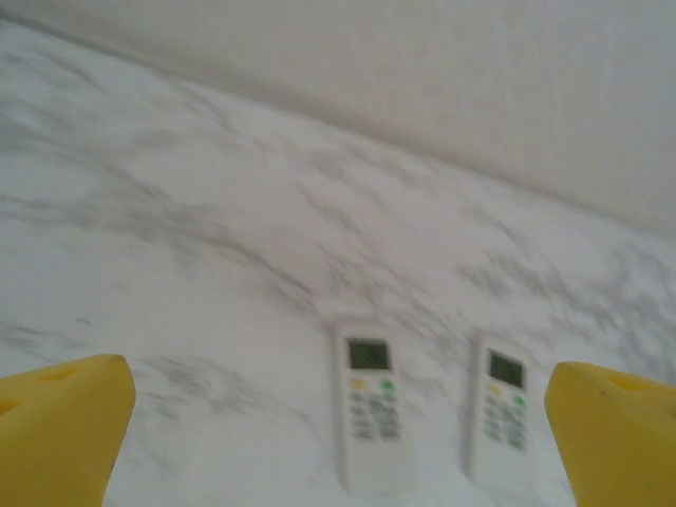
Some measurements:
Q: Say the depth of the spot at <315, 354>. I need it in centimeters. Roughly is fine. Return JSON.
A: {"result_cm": 35}
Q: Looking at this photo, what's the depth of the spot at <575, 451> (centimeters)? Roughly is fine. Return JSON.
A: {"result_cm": 8}
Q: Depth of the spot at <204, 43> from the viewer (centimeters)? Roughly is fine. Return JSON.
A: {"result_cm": 48}
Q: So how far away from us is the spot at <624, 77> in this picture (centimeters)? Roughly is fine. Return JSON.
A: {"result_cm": 43}
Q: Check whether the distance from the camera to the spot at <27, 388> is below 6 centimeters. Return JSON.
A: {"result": false}
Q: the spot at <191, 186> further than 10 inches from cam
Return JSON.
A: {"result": true}
